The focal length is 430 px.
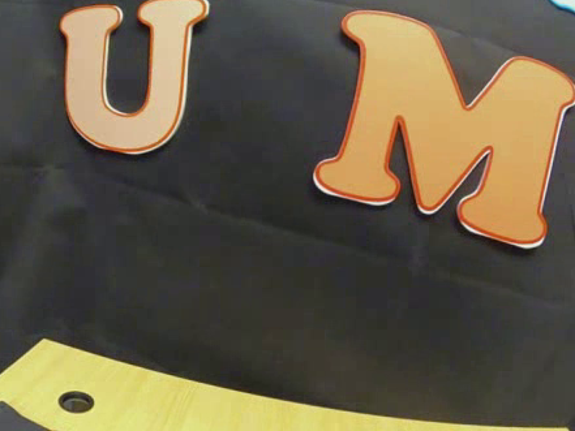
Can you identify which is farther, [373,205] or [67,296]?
[67,296]

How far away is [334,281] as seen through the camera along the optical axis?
24.52 inches

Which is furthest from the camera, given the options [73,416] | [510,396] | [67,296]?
[67,296]

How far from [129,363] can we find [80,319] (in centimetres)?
14.7

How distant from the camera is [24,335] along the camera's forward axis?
2.387 feet

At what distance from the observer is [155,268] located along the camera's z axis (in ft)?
2.216

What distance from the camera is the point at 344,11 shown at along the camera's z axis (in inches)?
21.05

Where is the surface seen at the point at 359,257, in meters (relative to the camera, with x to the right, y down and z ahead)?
(0.107, 0.066, 0.606)

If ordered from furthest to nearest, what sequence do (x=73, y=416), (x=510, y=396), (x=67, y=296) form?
(x=67, y=296)
(x=510, y=396)
(x=73, y=416)

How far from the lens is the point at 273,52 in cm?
56.8

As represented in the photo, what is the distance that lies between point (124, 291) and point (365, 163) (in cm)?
48.5

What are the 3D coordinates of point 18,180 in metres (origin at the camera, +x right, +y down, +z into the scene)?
(-0.495, -0.091, 0.665)

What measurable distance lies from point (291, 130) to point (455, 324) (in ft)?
1.334

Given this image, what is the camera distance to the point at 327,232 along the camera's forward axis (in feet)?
1.998

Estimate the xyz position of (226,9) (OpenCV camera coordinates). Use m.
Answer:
(-0.070, -0.360, 0.565)

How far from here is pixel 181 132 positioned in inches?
24.37

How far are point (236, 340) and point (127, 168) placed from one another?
1.246 ft

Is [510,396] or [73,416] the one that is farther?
[510,396]

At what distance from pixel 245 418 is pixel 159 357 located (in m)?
0.223

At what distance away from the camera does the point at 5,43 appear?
1.934 feet

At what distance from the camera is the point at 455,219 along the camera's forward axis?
56.4 cm

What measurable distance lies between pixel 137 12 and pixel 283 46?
0.257m

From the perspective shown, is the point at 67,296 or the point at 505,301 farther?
the point at 67,296
